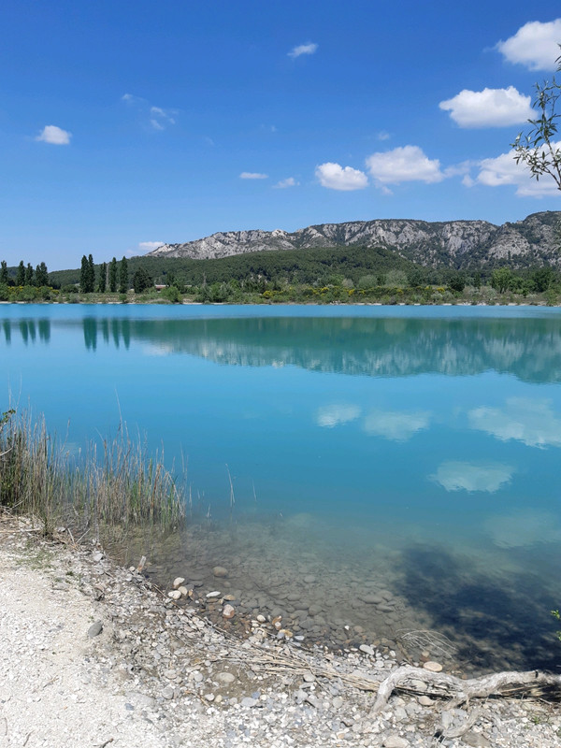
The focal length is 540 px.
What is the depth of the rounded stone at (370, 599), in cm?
476.2
